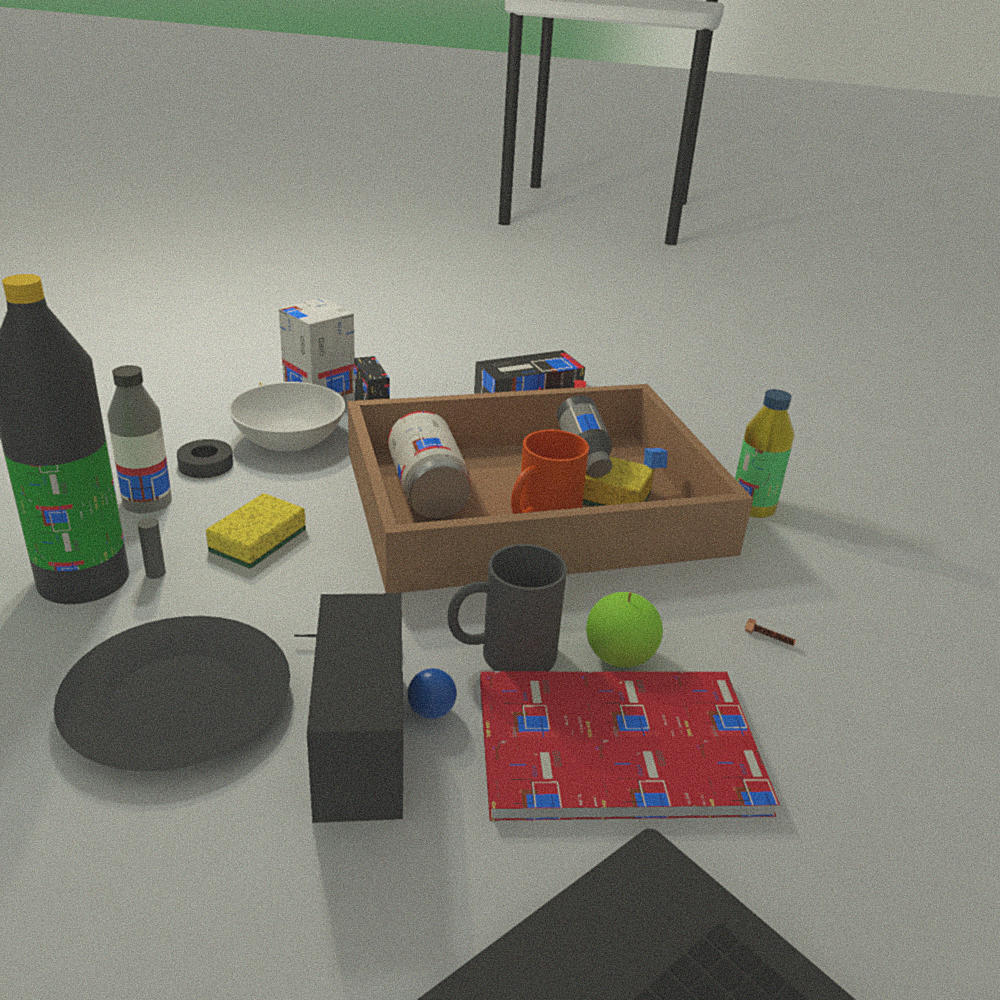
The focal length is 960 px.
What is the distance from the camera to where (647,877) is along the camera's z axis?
68.8 centimetres

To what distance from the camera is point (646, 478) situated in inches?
44.47

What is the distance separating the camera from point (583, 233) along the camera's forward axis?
215.7cm

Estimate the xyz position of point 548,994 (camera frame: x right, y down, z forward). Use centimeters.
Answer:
(3.1, 31.5, 60.8)

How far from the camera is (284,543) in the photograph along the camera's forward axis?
40.82 inches

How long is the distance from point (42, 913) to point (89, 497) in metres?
0.377

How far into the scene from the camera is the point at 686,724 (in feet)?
2.689

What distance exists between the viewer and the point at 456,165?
2672mm

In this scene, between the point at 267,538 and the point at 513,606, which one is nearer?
the point at 513,606

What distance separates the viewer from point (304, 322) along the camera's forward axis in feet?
4.112

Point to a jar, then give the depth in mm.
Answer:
[429,465], 1055 mm

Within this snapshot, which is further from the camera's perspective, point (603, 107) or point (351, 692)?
point (603, 107)

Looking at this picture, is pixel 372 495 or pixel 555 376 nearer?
pixel 372 495

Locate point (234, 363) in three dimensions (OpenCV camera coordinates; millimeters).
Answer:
(-400, -206, 1440)

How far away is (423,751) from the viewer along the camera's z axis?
0.795 m

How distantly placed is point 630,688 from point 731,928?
238 mm

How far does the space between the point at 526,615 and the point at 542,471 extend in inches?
9.77

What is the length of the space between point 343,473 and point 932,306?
4.219 ft
